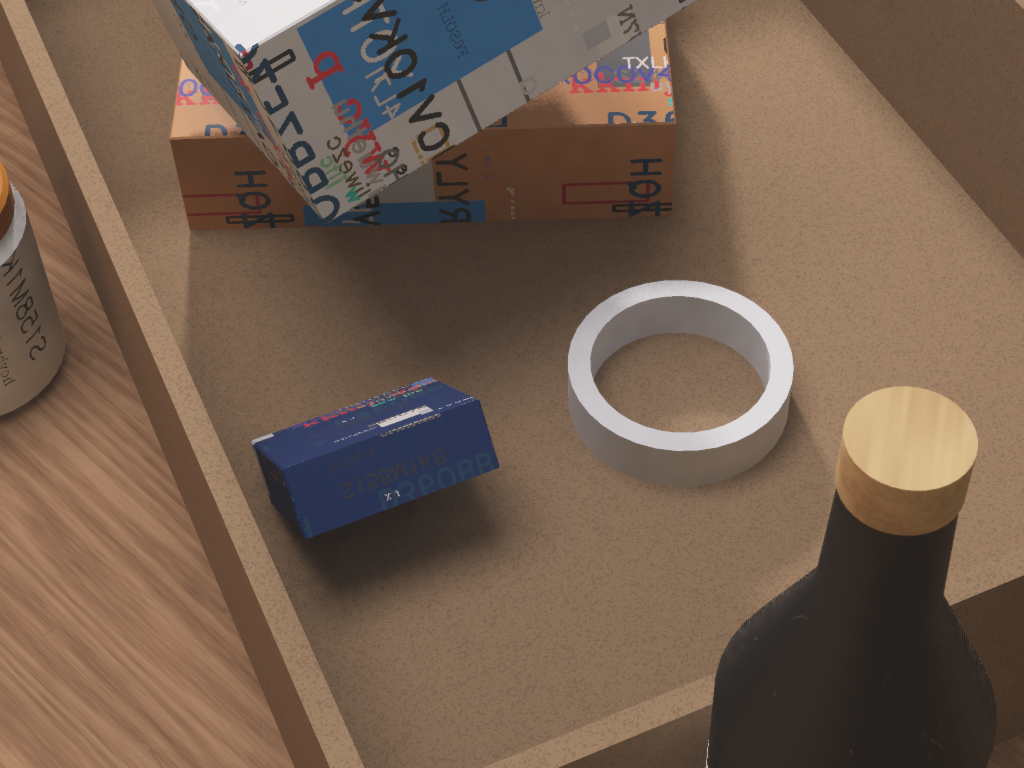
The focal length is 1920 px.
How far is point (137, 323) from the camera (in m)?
0.71
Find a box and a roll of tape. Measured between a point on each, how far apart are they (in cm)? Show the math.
Box: pixel (374, 455), depth ~ 73.2 cm
Roll of tape: pixel (672, 448), depth ~ 77.9 cm
Difference across the image ~ 11.8 cm
Depth difference = 77.9 - 73.2 = 4.7 cm
Distance = sqrt(difference across the image**2 + depth difference**2) = sqrt(11.8**2 + 4.7**2) = 12.7 cm
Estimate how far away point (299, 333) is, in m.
0.86
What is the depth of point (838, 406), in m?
0.82
